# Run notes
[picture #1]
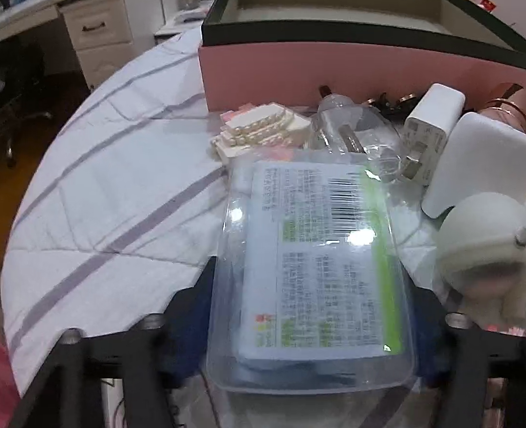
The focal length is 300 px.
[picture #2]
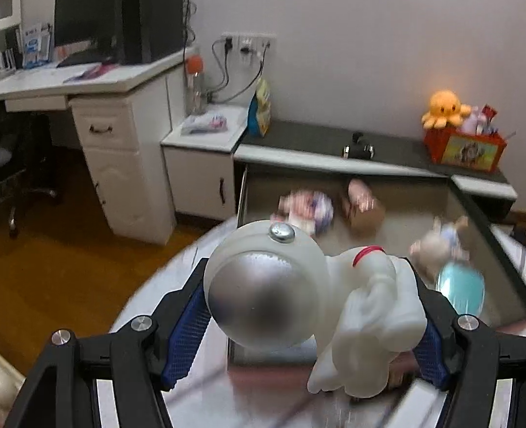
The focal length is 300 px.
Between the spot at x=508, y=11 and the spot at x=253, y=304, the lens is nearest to the spot at x=253, y=304.
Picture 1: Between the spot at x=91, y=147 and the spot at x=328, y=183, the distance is 6 inches.
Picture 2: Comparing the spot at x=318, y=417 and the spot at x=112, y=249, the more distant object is the spot at x=112, y=249.
